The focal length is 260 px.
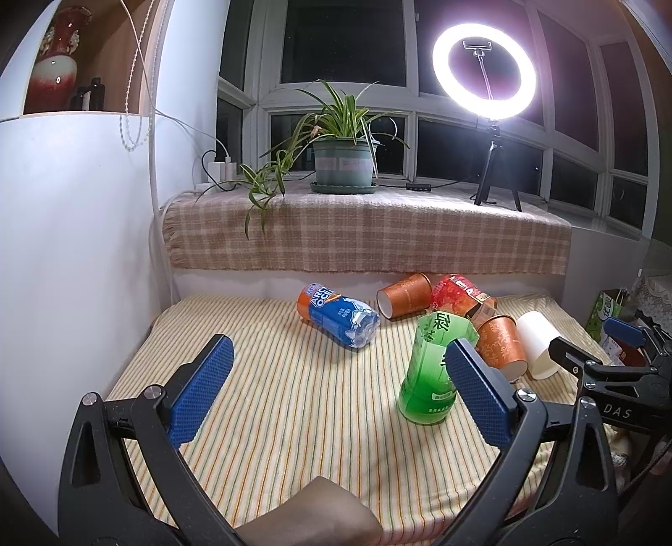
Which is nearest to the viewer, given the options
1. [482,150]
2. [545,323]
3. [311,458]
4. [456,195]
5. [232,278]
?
[311,458]

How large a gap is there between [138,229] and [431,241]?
1.846ft

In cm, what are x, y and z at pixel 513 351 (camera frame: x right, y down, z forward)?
(23.2, 11.1, 26.6)

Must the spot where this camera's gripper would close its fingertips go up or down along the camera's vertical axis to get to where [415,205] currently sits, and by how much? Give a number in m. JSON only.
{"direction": "up", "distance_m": 0.144}

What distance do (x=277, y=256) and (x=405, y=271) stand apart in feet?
0.80

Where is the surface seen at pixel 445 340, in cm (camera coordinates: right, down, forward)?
(11.8, 8.1, 25.4)

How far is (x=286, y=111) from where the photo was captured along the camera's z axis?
1013mm

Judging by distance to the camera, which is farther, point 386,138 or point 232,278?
point 386,138

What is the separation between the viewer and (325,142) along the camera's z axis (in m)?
0.49

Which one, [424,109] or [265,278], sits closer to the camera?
[265,278]

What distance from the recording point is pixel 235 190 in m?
0.58

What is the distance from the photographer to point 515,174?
3.672 feet

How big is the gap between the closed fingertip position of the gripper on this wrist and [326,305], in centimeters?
25.5

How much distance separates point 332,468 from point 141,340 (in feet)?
1.41

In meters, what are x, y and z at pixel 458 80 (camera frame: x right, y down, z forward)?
(0.278, -0.421, 0.426)

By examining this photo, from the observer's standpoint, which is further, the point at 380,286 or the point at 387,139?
the point at 387,139

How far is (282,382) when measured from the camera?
0.30 metres

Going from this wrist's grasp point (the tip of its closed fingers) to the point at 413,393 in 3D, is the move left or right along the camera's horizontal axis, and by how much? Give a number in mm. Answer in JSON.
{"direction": "right", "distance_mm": 80}

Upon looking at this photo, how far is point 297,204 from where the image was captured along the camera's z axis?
43.6cm

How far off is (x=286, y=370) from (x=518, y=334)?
1.158 ft

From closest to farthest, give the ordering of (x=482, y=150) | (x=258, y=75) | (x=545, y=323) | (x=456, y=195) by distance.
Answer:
(x=545, y=323)
(x=456, y=195)
(x=258, y=75)
(x=482, y=150)

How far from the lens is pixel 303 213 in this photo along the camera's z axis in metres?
0.44

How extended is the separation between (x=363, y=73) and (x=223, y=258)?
3.532 ft

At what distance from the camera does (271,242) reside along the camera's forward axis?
45.9 centimetres

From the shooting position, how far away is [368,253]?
1.535ft

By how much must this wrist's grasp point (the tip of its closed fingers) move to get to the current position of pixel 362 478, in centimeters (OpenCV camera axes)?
(2.5, 16.7, 5.2)

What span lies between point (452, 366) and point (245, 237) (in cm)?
42.7
